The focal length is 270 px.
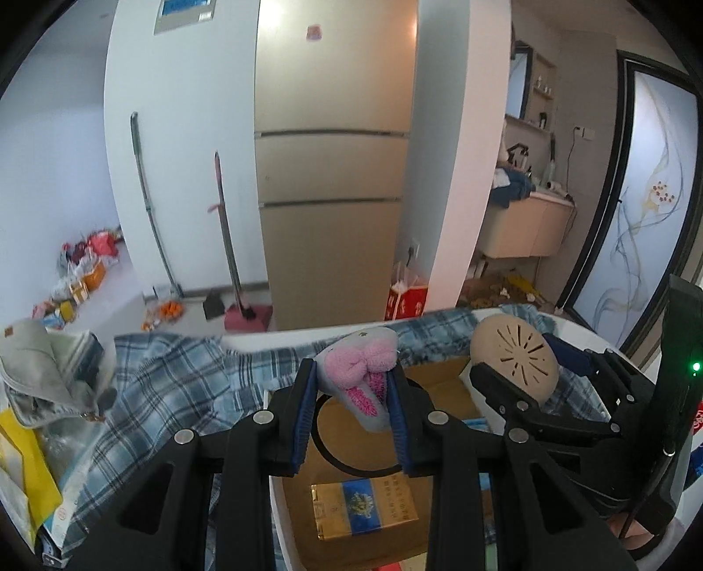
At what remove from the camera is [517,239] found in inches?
51.17

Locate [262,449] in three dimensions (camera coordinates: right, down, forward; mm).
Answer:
(-26, 45, 66)

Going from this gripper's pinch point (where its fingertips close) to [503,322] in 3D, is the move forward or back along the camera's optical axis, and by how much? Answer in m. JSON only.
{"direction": "forward", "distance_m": 0.050}

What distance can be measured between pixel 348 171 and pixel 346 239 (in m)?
0.259

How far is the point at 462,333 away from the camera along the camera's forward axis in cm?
38.7

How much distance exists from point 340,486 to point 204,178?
1.432 metres

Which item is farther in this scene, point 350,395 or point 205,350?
point 205,350

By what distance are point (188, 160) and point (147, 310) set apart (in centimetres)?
96.8

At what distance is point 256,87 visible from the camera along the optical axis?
1.959ft

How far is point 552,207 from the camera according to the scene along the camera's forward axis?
3.925 ft

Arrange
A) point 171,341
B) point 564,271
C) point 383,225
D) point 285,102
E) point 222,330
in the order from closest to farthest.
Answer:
point 171,341
point 285,102
point 383,225
point 222,330
point 564,271

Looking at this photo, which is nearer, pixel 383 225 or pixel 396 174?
pixel 396 174

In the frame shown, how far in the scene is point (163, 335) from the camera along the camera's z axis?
0.281m

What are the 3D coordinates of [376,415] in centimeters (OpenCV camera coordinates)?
(1.1, 5.3, 11.2)

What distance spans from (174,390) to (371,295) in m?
1.007

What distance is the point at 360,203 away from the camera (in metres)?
0.923

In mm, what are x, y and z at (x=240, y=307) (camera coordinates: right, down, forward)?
(-560, 57, 1279)

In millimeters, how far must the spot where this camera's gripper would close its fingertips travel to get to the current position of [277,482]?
151

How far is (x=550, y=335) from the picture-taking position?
0.177 meters

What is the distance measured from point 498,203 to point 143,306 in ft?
7.214

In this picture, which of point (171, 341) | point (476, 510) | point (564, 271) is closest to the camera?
point (476, 510)

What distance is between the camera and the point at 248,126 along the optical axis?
3.440 ft

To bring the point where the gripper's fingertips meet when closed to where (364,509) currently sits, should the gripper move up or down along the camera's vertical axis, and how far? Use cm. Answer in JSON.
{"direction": "down", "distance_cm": 14.4}

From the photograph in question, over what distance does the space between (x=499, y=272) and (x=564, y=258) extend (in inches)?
23.74

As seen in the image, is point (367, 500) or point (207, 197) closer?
point (367, 500)

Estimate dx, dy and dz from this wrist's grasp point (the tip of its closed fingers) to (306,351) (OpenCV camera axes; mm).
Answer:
(-59, 36, 212)

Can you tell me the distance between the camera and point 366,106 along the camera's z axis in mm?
713
